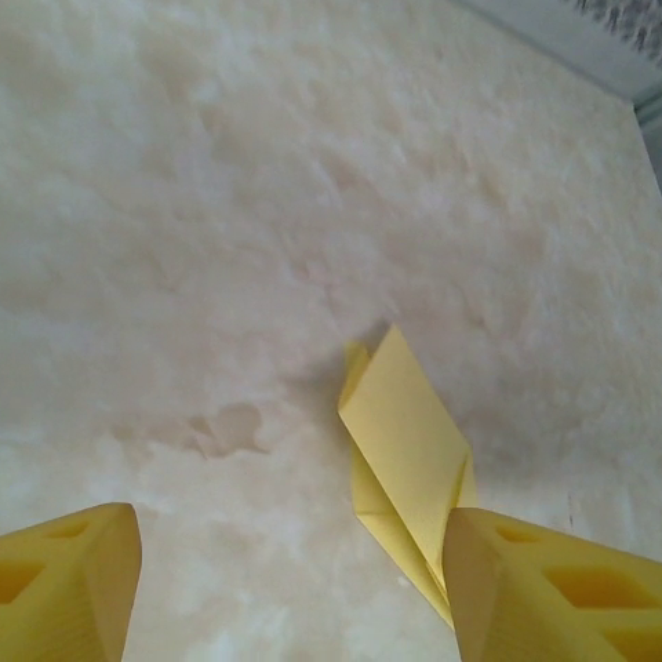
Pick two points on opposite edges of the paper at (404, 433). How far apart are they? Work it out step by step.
True span ≈ 15.8 cm
Edge pixels: (388, 329), (433, 607)
Apparent span = √((433 − 388)² + (607 − 329)²) = 282 px
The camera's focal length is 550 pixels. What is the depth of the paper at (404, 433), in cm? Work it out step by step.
Distance from the camera = focal length × true span / apparent span = 550 × 15.8 / 282 = 30.8 cm
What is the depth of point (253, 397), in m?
0.282
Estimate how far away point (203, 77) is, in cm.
33.2
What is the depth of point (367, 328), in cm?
33.8
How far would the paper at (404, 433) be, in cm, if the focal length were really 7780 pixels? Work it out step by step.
Distance from the camera = focal length × true span / apparent span = 7780 × 15.8 / 282 = 435.9 cm
